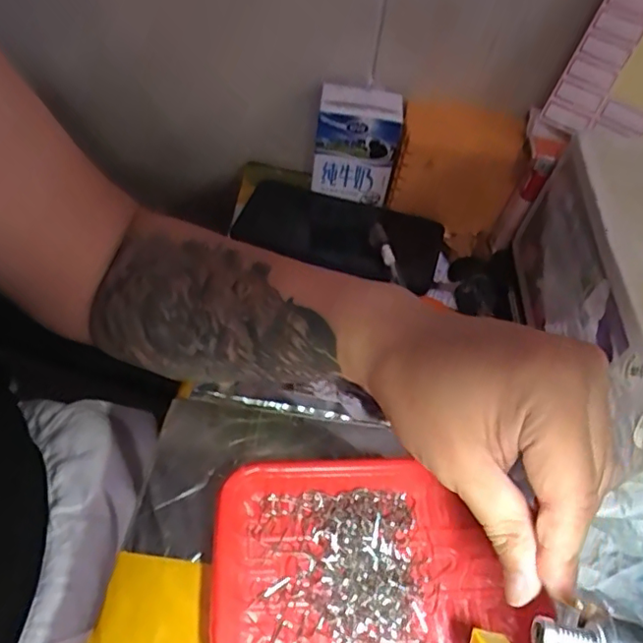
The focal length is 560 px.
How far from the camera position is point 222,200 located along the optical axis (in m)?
0.595

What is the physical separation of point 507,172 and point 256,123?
243 mm

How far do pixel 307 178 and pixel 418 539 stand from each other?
1.154 ft

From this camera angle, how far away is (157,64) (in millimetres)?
547

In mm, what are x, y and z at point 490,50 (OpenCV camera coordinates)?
(134, -215, 444)

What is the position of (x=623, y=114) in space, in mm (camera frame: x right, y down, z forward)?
(224, -153, 415)

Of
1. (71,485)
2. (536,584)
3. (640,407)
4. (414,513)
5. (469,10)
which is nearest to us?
(536,584)

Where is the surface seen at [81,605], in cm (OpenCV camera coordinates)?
(-13.8, 16.3, 32.2)

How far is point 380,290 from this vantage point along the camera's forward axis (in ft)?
0.996

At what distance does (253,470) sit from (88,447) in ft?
0.524

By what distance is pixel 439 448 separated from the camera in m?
0.229

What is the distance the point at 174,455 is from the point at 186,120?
374 mm

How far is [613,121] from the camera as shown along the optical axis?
0.421 metres

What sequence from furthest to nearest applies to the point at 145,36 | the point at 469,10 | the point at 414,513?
the point at 145,36 > the point at 469,10 > the point at 414,513

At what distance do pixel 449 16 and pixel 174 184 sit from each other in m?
0.322

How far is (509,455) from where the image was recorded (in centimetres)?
22.0

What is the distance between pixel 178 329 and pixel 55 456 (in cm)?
16.9

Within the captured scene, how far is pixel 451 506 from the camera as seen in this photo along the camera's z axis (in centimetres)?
32.9

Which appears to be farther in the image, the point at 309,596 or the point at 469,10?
the point at 469,10

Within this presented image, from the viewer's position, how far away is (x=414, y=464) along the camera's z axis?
13.04 inches

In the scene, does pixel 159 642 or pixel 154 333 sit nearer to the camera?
pixel 159 642

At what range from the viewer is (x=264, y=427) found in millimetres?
351

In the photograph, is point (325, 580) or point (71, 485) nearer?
point (325, 580)
